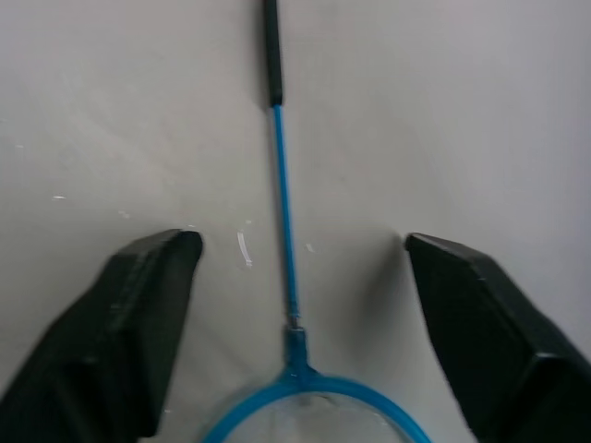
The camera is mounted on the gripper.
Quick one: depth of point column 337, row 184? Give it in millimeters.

Roughly 104 millimeters

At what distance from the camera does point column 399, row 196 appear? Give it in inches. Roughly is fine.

Roughly 4 inches

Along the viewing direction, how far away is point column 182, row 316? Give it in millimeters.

Roughly 84 millimeters

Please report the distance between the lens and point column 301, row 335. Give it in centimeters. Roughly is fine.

Roughly 10 centimeters

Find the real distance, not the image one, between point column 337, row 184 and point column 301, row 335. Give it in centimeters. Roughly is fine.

Roughly 4 centimeters

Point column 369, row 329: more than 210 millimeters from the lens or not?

No

